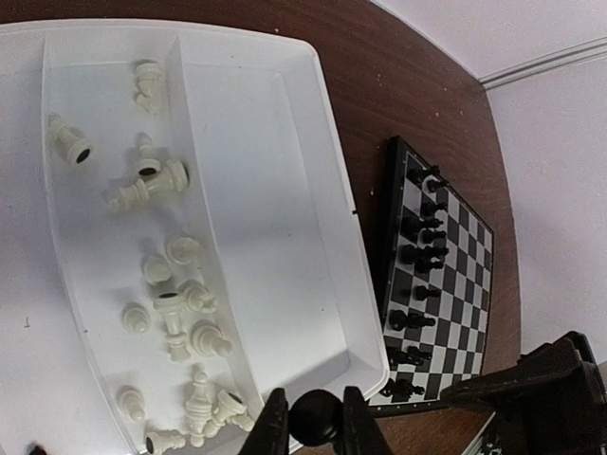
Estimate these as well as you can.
How far is pixel 146,131 from pixel 303,177 in inches?
4.8 in

Estimate the camera's range to pixel 270,402. Measure in inches.
3.1 in

Say how much deeper pixel 304,35 sits than pixel 227,192. Measure in inches.
2.7 in

please estimate depth for pixel 146,131
Measure in inches.
6.7 in

How far is pixel 322,124 from me, looking through this camera in inches?
8.7 in

